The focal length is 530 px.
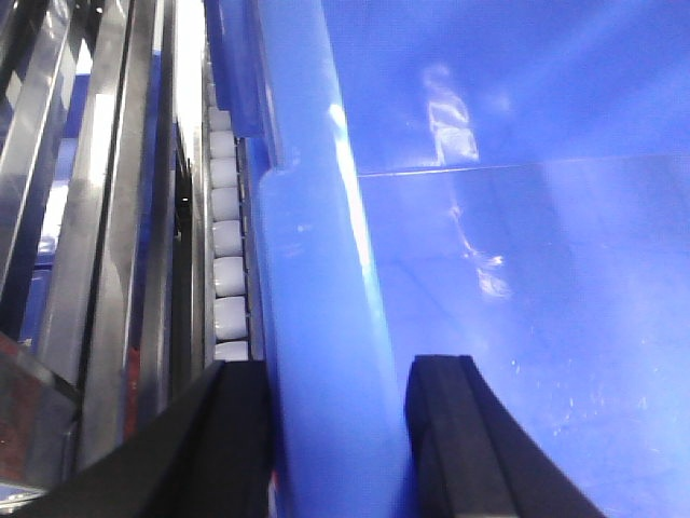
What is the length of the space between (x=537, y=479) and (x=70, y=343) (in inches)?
12.62

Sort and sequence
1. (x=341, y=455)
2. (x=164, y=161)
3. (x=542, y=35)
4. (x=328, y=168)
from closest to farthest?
(x=341, y=455) → (x=328, y=168) → (x=542, y=35) → (x=164, y=161)

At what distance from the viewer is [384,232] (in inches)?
12.36

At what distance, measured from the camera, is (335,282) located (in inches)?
3.86

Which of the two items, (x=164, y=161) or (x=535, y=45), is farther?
(x=164, y=161)

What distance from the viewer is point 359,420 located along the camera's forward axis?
87 millimetres

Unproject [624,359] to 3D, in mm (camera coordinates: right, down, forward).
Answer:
(162, 69, 292)

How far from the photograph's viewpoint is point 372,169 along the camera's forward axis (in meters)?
0.329

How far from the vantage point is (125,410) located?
32.9cm

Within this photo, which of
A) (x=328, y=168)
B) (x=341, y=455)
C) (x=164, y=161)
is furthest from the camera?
(x=164, y=161)

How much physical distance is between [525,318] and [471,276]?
0.036m

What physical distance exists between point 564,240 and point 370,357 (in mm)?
270

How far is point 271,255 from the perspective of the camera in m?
0.100

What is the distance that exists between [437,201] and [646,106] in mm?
127

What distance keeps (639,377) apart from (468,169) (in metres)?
0.149

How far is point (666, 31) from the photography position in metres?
0.253

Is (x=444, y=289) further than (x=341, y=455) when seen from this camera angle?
Yes

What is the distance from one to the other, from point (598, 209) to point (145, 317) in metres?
0.307

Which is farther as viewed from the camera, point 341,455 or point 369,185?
point 369,185

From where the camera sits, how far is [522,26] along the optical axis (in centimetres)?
23.6

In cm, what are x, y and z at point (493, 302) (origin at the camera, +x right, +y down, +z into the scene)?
(9.4, 3.9, 30.0)

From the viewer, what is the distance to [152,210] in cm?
41.4

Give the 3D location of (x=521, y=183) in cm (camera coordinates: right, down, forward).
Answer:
(12.3, -3.0, 33.7)
